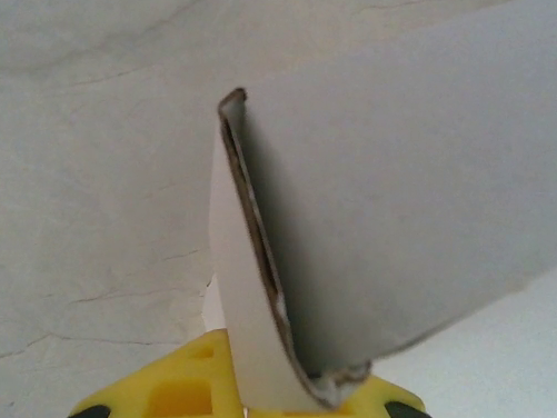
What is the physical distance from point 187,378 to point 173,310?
14.6cm

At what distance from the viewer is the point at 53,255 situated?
0.187 metres

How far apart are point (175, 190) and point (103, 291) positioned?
2.25 inches

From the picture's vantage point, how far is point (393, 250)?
0.051 m

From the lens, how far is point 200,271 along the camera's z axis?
21.5cm

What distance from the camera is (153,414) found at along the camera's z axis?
67 millimetres

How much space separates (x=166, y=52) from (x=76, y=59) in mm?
41

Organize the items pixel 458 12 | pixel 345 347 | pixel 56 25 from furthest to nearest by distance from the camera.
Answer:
pixel 458 12 → pixel 56 25 → pixel 345 347

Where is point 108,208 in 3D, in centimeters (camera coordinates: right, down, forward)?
(-7.8, 0.0, 19.5)

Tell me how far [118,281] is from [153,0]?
0.438 ft

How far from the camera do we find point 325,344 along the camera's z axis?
0.161ft

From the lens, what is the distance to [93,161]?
191 millimetres

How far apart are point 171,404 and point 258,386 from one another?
19 mm

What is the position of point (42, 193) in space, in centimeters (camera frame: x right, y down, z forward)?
(-10.4, -0.6, 18.4)

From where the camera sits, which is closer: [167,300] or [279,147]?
[279,147]

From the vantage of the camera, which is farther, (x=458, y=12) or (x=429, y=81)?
(x=458, y=12)

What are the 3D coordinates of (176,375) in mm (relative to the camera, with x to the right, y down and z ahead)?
(-17, 27, 71)

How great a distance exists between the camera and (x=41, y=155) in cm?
18.2

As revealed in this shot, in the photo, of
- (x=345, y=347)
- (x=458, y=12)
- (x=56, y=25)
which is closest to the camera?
(x=345, y=347)

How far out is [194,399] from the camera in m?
0.072

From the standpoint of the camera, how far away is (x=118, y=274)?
19.9cm

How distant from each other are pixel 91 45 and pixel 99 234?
0.282 feet

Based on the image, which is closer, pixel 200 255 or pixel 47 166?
pixel 47 166
